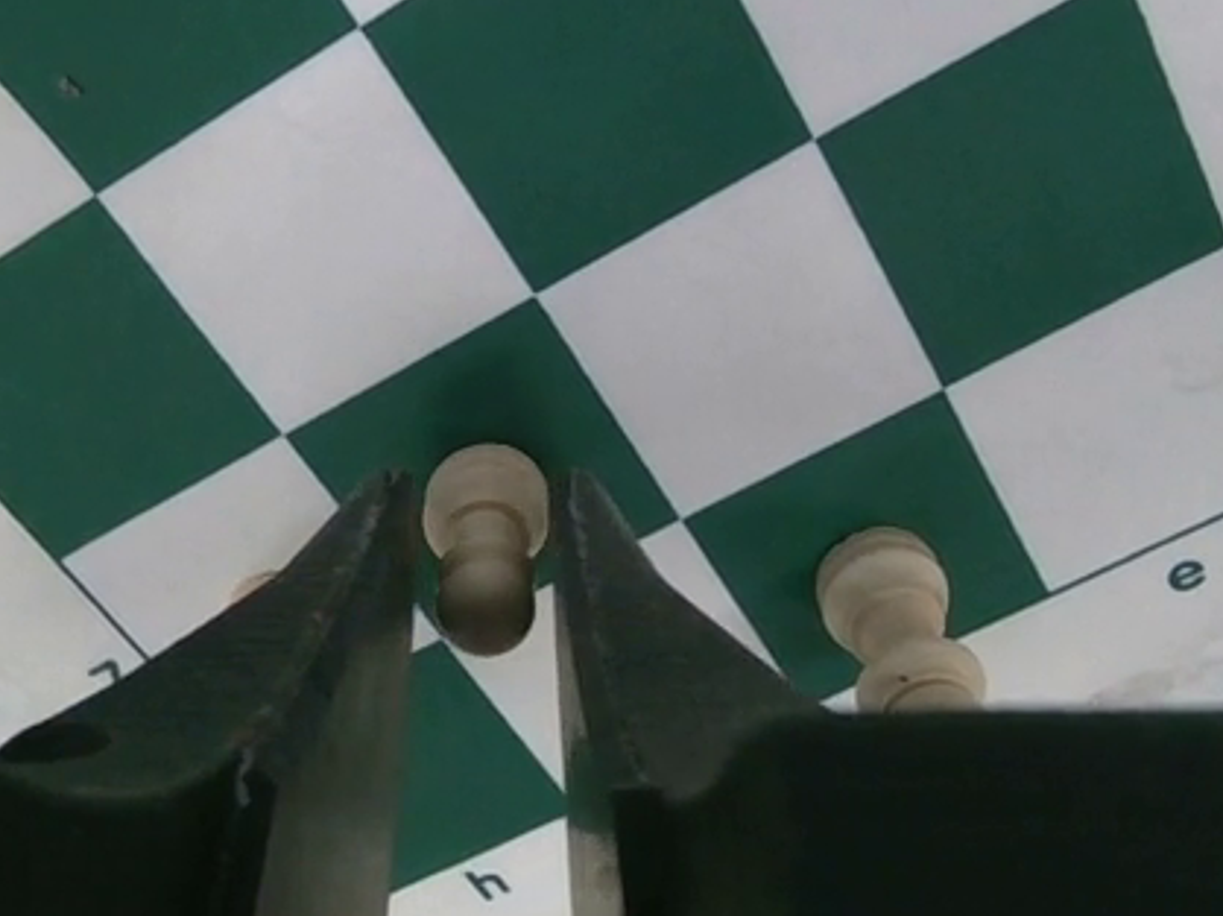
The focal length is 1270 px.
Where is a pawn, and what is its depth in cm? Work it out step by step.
Pixel: (882, 577)
Edge pixels: (847, 648), (947, 607)
Span in pixels = √((947 − 847)² + (648 − 607)²) = 108 px
Physical span ≈ 1.3 cm
Depth = focal length × physical span / span in pixels = 1270 × 1.3 / 108 = 15.3 cm
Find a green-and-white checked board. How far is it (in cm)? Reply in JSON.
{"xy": [958, 80], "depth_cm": 14.1}
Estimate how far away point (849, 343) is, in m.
0.155
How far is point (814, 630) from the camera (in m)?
0.174
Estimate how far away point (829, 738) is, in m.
0.034
